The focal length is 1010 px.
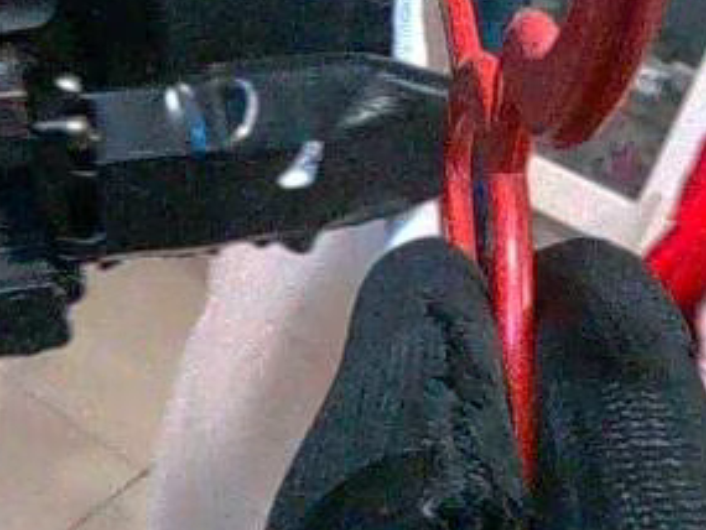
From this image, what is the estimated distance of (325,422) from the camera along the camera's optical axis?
2.82 inches

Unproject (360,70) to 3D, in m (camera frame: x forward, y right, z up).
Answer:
(0.143, 0.001, 0.028)

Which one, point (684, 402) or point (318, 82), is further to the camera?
point (318, 82)

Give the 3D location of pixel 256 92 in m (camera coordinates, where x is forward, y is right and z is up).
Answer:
(0.138, -0.013, 0.024)

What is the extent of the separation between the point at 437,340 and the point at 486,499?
0.60 inches

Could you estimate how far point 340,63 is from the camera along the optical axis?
0.142 m

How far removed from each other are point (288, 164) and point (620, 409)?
83 mm

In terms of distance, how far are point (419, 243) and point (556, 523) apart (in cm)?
3.1

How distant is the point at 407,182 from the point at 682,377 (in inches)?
3.40

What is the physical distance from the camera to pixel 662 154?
0.993m

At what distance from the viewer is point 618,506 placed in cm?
6.2

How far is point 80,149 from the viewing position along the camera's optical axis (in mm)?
133

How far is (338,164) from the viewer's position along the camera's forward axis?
0.480 ft

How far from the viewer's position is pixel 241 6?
170mm

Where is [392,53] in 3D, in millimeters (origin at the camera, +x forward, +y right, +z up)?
(184, 7, 40)

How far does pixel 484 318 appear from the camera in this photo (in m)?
0.079

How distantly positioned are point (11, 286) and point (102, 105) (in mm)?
27

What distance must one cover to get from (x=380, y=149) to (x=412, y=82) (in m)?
0.011

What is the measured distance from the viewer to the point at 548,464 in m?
0.069
